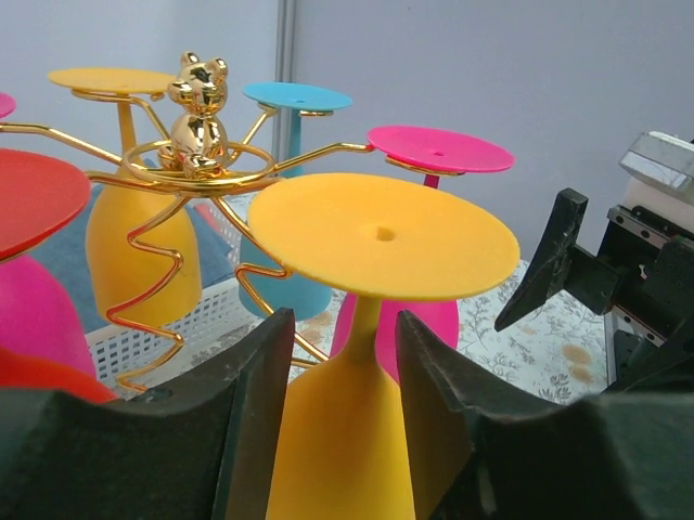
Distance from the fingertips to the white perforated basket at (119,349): 327 mm.
